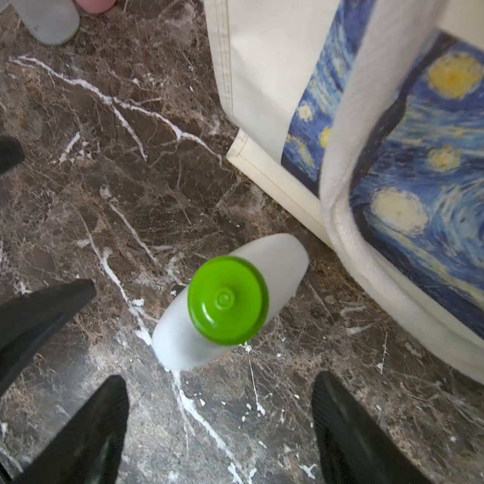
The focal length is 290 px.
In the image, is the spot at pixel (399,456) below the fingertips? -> Yes.
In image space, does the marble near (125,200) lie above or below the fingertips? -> In the 2D image, the marble near (125,200) is above the fingertips.
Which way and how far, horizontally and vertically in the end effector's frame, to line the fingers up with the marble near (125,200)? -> In the gripper's own frame, pointing the fingers straight at the marble near (125,200) calls for a shift of 10.5 cm to the left and 3.0 cm down.
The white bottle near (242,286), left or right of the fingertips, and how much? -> Roughly 0.6 cm to the right.
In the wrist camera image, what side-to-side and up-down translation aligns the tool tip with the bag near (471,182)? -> It needs 11.1 cm to the right and 4.6 cm up.
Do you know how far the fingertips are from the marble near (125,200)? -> About 25.3 cm from the marble near (125,200).
